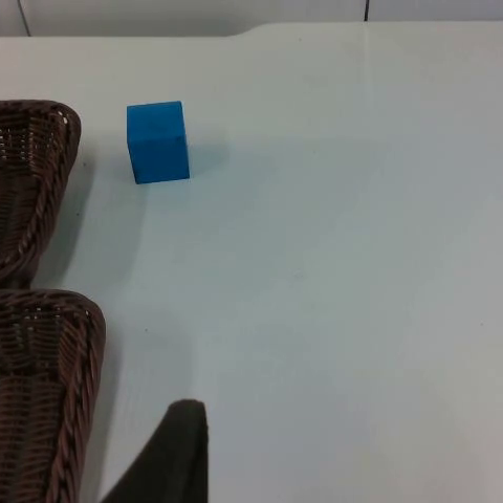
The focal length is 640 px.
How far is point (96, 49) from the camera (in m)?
0.722
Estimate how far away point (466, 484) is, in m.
0.385
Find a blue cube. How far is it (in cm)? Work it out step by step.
Pixel: (155, 125)
Edges: (152, 104), (161, 180)
Span in the image = sqrt((161 - 152)^2 + (180 - 104)^2) = 77 px
Physical span: about 6.6 cm
Distance = focal length * physical span / span in the image = 640 * 6.6 / 77 = 54.9 cm
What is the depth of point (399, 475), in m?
0.390
